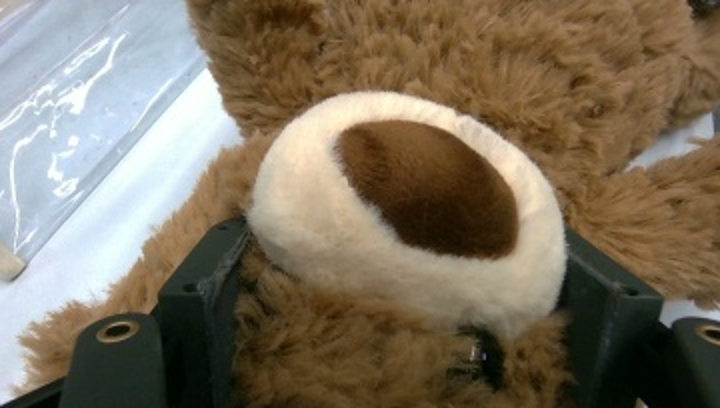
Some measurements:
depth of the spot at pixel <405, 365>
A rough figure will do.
8 cm
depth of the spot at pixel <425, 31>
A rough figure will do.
16 cm
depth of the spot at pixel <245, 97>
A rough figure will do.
17 cm
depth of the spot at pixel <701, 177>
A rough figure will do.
13 cm
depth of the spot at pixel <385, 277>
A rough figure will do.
8 cm
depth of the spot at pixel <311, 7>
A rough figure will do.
16 cm
